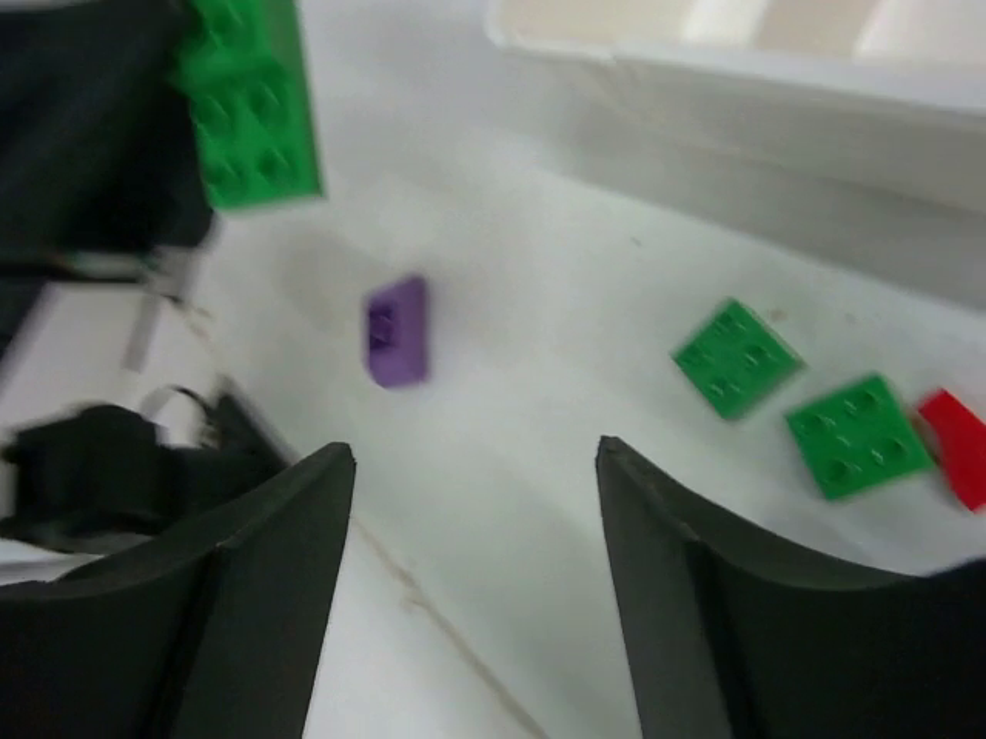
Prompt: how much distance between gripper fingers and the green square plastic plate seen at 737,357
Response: The fingertips are 0.110 m from the green square plastic plate seen at 737,357.

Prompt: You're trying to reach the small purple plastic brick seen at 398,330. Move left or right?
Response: I'd say left.

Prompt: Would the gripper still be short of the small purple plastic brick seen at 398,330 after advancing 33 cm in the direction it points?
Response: No.

